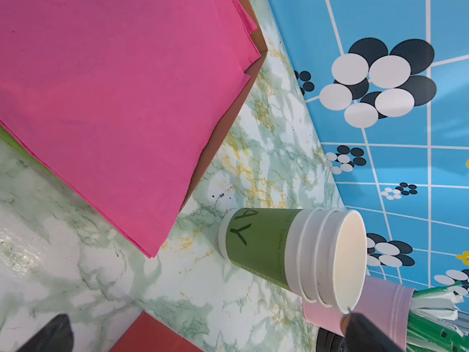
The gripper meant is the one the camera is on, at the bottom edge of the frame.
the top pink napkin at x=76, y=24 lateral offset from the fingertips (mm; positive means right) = -75
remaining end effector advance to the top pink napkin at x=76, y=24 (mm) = 125
